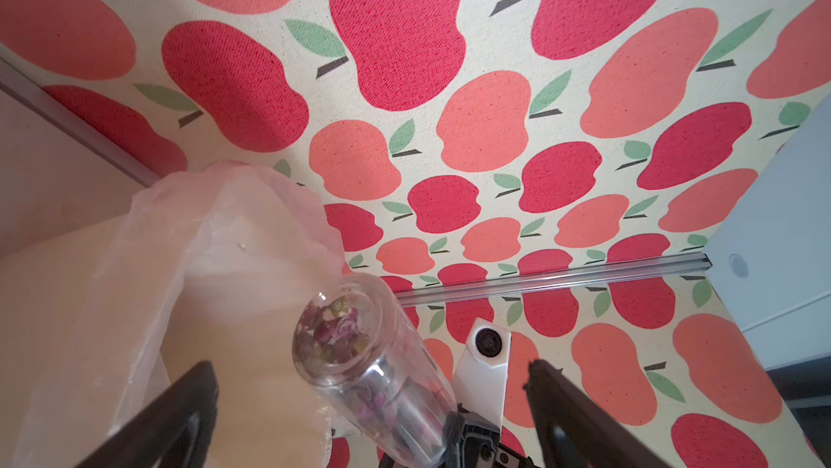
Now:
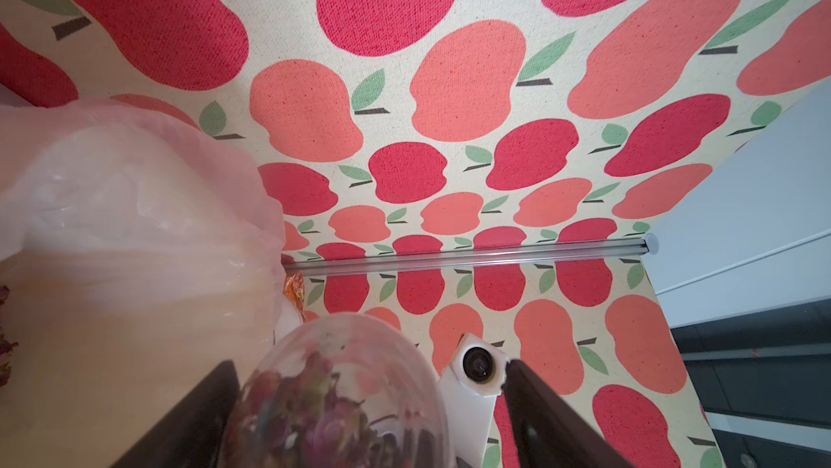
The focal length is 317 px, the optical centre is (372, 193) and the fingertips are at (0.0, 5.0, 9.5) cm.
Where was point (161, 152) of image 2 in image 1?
[266, 193]
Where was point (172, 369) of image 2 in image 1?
[265, 364]
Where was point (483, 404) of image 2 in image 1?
[494, 374]
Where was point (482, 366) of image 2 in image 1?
[491, 343]
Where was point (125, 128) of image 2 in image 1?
[248, 179]
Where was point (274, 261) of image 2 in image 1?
[338, 281]
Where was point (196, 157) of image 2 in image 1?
[287, 196]
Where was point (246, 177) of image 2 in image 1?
[316, 211]
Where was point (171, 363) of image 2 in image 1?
[265, 360]
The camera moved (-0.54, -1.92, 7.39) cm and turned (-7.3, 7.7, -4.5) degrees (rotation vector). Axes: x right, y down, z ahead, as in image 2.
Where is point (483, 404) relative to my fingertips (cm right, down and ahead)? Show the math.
Match in image 1: (494, 374)
Lens distortion: small
With the camera's turn undone = (494, 374) rotated by (7.3, -7.7, 4.5) degrees = (430, 325)
Disparity in y = 325 - 404 = -79 px
Pixels from centre = 325 - 193 = 132 px
Depth = (focal length * move down - pixels from centre * move ahead) / disparity = (317 * (-1.92) - 132 * 7.39) / (-79) = (-608.64 - 975.48) / (-79) = -1584.12 / (-79) = 20.1 cm
Right of the camera ~ 7.0 cm
Down from the camera ~ 12.6 cm
Offset = (right, down, depth) - fingertips = (7.0, 12.6, 20.1) - (0.0, 5.0, 9.5) = (7.0, 7.6, 10.6) cm
Between the fingers? no
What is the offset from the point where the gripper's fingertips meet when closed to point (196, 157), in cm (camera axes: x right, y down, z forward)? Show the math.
Match in image 1: (287, 196)
Lens distortion: small
With the camera's turn undone = (287, 196) rotated by (7.3, -7.7, 4.5) degrees = (240, 146)
Disparity in x = 240 - 196 = 44 px
Pixels from centre = 240 - 372 = -132 px
Depth = (focal length * move right - pixels from centre * move ahead) / disparity = (317 * (-0.54) - (-132) * 7.39) / 44 = (-171.18 - (-975.48)) / 44 = 804.3 / 44 = 18.3 cm
Right of the camera ~ -10.2 cm
Down from the camera ~ -1.9 cm
Offset = (right, down, depth) - fingertips = (-10.2, -1.9, 18.3) - (0.0, 5.0, 9.5) = (-10.2, -6.9, 8.8) cm
Between the fingers? no
